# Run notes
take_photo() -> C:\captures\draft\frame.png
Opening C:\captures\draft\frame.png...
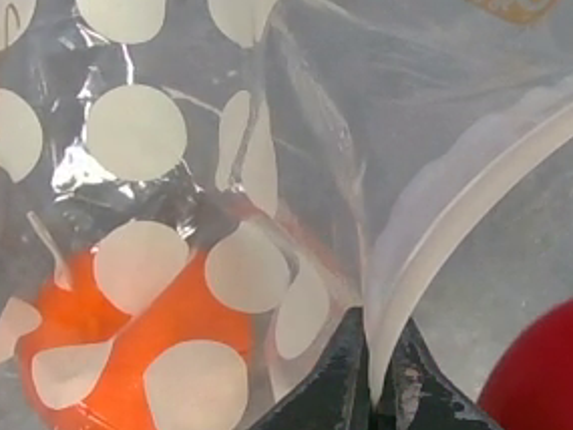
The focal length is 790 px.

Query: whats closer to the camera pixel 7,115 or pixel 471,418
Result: Pixel 471,418
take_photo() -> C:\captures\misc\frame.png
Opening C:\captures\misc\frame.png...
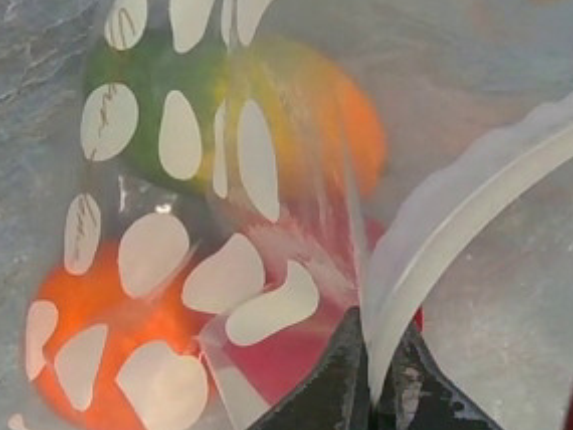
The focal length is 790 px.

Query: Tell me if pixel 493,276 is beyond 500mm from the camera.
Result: No
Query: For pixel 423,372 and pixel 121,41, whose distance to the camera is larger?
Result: Pixel 121,41
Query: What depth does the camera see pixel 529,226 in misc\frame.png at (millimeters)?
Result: 354mm
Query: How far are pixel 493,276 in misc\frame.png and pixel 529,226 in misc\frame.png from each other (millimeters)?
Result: 29mm
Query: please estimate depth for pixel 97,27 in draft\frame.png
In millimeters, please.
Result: 295mm
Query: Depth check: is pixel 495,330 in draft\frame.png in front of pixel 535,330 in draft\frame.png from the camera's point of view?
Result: No
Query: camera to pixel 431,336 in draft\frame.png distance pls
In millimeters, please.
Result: 336mm
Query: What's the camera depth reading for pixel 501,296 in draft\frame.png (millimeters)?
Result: 339mm
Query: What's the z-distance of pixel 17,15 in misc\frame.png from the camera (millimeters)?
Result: 333mm
